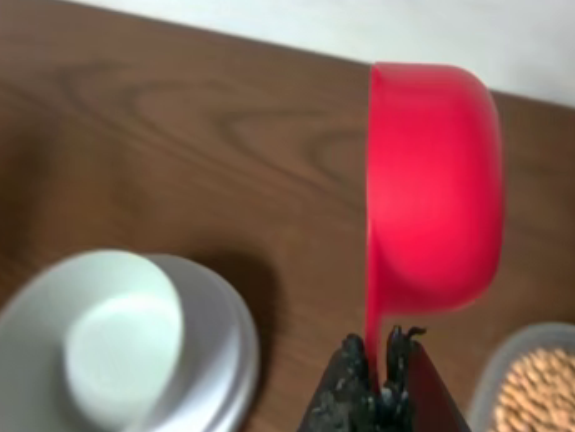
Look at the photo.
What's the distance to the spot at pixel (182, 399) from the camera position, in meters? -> 0.338 meters.
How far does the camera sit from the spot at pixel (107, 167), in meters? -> 0.509 meters.
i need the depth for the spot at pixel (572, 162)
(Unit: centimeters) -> 40.1 centimeters.
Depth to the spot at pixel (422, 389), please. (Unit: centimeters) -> 7.4 centimeters.
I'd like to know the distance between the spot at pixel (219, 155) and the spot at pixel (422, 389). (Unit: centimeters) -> 42.6 centimeters.
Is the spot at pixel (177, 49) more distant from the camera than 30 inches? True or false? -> False.
